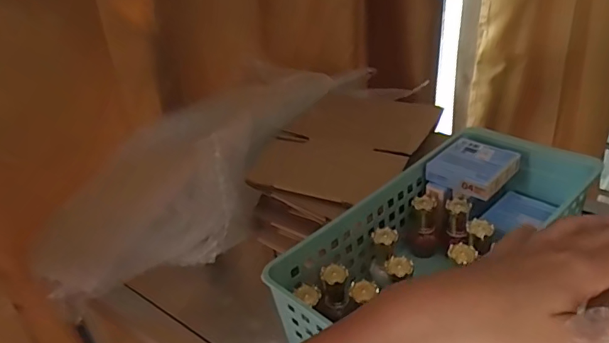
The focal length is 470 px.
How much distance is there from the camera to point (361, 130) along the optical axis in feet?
1.95

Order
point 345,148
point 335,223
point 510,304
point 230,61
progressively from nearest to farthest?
point 510,304, point 335,223, point 345,148, point 230,61

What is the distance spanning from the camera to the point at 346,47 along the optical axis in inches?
27.88

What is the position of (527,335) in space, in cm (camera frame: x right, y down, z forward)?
(10.1, 7.5, 21.2)

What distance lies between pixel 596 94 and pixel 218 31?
1099 mm

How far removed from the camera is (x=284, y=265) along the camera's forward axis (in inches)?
14.19

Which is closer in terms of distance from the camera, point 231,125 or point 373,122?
point 231,125

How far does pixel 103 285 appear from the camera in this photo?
1.487 feet

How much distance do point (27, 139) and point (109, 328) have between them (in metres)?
0.26

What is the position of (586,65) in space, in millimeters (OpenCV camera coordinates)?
(711, -267, 1181)

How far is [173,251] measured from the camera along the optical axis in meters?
0.46

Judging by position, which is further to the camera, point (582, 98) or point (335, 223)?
point (582, 98)

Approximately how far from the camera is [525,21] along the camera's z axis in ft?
3.09

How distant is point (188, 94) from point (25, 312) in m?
0.32

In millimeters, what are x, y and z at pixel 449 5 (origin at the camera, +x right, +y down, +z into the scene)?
(389, -445, 1259)

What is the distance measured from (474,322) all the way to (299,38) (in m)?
0.55

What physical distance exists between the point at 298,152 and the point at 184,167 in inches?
5.16

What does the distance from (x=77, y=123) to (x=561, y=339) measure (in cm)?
61.0

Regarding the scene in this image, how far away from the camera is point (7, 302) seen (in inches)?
17.70

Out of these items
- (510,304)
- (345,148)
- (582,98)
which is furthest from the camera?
(582,98)

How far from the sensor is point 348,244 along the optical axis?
408 mm

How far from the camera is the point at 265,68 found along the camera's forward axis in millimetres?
701

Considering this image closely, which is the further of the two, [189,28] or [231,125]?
[189,28]
